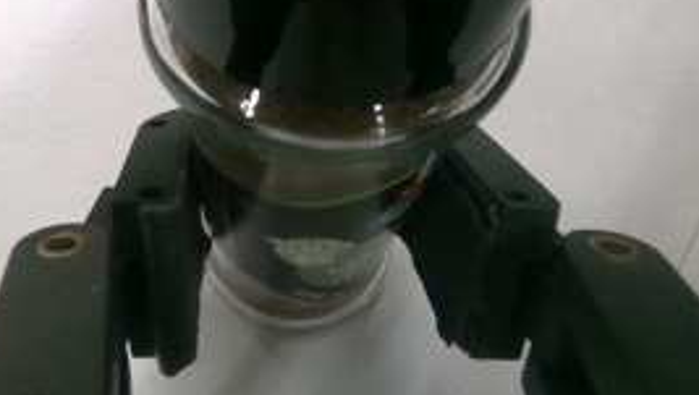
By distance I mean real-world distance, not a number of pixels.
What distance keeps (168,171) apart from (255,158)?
0.65 inches

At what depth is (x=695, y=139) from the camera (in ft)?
0.525

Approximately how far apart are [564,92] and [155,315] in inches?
5.26

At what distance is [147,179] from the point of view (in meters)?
0.064

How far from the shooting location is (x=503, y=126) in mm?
155

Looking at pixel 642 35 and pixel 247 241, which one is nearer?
pixel 247 241

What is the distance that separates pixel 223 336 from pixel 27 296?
8.0 cm

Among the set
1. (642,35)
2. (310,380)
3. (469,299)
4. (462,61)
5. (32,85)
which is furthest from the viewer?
(642,35)

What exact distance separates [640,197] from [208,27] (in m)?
0.134

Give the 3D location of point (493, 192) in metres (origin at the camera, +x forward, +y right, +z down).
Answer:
(0.066, 0.016, -0.001)

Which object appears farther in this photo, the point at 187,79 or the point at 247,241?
the point at 247,241

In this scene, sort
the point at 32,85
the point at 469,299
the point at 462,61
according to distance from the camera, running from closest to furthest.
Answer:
1. the point at 462,61
2. the point at 469,299
3. the point at 32,85

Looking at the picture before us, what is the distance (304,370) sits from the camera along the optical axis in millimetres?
120

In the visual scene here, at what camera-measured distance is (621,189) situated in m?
0.150

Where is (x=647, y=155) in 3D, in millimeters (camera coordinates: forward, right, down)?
(156, 75, -11)

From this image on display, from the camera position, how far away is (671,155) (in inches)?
6.17

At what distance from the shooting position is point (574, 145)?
0.507 feet

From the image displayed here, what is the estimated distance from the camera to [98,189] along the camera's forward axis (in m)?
0.132

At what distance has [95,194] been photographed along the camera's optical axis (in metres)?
0.131

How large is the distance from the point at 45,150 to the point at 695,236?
0.160 metres

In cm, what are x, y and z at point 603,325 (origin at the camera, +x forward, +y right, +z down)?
(4.6, 1.9, 1.0)

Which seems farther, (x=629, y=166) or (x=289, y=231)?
(x=629, y=166)

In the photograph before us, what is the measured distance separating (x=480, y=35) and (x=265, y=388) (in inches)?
3.65
